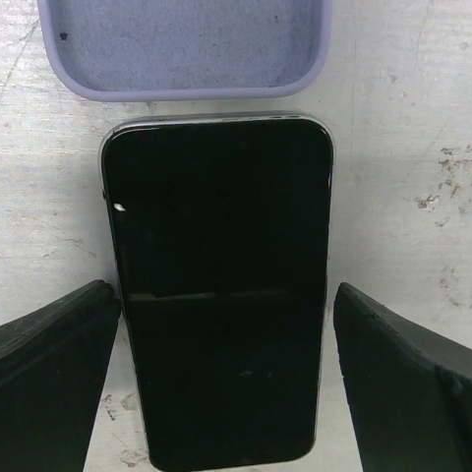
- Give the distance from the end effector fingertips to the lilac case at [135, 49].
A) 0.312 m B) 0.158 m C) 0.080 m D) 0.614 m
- C
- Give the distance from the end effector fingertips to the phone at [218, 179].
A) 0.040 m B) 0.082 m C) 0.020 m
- A
